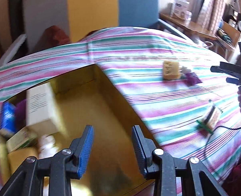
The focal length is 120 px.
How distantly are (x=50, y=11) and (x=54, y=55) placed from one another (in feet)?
1.94

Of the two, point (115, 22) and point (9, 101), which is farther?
point (115, 22)

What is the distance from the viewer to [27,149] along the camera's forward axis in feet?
0.53

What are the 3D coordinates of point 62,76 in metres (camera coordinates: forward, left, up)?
(0.267, 0.136, 0.051)

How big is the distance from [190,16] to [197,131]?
5.209 feet

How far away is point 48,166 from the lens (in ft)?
0.20

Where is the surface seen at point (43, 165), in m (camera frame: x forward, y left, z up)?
(0.062, 0.051, -0.046)

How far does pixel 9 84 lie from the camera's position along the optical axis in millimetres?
304

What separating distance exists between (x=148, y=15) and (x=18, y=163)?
3.810 ft

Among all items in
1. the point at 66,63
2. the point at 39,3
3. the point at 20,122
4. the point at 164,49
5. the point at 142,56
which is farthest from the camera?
the point at 39,3

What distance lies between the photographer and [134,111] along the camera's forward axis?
21.1 cm

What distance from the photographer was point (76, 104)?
0.912ft

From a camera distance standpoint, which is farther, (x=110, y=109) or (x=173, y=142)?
(x=110, y=109)

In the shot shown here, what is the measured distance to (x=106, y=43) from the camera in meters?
0.45

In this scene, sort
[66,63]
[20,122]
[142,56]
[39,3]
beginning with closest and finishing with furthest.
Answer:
[20,122]
[66,63]
[142,56]
[39,3]

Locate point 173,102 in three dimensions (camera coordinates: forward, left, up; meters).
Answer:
(0.310, -0.143, -0.014)

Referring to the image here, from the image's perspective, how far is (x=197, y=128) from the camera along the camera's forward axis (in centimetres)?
26.1

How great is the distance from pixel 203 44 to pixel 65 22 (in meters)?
1.31

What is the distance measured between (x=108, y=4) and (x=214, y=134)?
98.6 centimetres

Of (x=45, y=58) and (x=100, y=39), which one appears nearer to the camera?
(x=45, y=58)

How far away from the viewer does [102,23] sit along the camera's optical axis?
81.6 centimetres

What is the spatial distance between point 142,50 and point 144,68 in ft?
0.38

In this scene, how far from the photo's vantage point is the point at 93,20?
2.551ft
